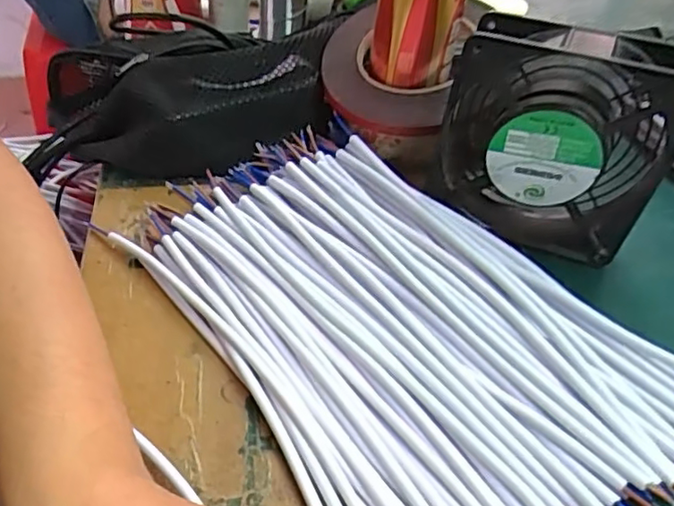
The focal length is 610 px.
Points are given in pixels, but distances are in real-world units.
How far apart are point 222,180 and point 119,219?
0.255ft

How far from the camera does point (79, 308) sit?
0.784 feet

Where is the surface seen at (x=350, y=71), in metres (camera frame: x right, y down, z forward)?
(0.004, -0.130, 0.474)

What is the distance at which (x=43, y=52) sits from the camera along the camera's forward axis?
1266mm

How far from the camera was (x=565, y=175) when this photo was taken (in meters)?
0.395

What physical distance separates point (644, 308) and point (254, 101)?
0.928ft

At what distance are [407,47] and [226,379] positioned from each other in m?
0.262

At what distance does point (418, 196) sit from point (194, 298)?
6.26 inches

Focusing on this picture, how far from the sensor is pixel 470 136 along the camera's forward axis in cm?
49.3

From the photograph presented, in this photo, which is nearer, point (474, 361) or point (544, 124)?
point (474, 361)

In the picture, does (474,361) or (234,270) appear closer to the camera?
(474,361)

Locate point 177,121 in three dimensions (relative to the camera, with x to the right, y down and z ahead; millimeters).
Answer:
(-116, -93, 436)

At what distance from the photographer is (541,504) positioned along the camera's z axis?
0.275m

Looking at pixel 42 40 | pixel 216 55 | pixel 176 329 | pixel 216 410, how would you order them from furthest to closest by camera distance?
1. pixel 42 40
2. pixel 216 55
3. pixel 176 329
4. pixel 216 410

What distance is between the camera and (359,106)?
17.98 inches

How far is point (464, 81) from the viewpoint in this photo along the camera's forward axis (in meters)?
0.394

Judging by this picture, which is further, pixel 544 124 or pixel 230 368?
pixel 544 124

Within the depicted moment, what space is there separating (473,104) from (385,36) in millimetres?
79

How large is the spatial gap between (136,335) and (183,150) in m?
0.169

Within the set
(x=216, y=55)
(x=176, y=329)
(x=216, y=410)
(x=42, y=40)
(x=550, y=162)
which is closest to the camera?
(x=216, y=410)

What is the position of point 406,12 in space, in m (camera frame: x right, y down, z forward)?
(0.040, -0.156, 0.439)

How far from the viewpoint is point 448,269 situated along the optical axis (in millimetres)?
367

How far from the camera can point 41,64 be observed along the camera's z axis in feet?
4.181
